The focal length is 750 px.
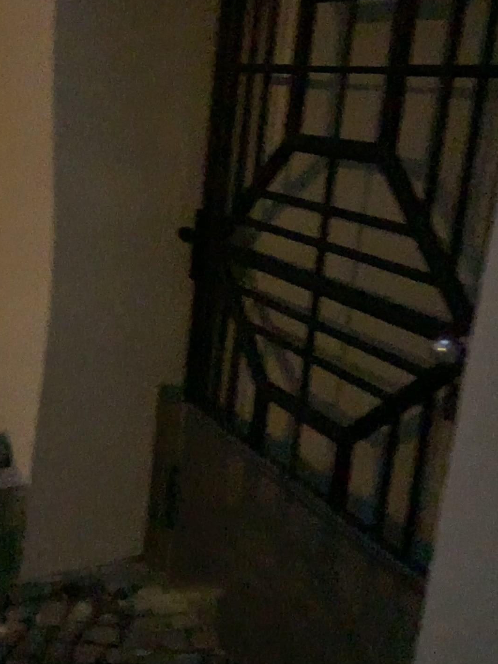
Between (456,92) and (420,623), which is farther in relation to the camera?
(456,92)

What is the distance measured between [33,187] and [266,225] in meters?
0.86

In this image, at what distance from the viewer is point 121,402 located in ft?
7.46

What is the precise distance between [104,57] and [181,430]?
1.07 metres

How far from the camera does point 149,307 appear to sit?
2.23 metres

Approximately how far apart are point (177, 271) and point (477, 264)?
3.62 ft

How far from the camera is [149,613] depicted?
2159mm

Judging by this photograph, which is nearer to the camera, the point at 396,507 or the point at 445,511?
the point at 445,511

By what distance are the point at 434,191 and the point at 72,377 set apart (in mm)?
1209

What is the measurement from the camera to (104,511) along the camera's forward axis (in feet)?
7.70

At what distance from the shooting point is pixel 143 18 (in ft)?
6.44

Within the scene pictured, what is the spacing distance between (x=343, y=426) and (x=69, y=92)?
113 centimetres

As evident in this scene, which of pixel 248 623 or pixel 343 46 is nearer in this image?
pixel 343 46

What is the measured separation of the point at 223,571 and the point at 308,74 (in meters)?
1.36

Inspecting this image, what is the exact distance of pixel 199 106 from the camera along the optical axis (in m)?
2.11

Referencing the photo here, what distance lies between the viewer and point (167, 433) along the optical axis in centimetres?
232

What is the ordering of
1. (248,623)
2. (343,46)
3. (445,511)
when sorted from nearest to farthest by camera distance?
1. (445,511)
2. (343,46)
3. (248,623)

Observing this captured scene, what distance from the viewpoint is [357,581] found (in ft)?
5.39

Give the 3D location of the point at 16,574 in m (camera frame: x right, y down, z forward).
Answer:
(-0.67, 0.70, 2.25)

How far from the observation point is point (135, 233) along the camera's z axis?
2.13 m

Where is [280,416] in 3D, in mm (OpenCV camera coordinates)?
(86, 231, 2080)

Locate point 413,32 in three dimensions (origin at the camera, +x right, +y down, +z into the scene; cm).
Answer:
(35, -63, 152)

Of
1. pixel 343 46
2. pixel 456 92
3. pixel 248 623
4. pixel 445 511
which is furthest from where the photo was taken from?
pixel 248 623
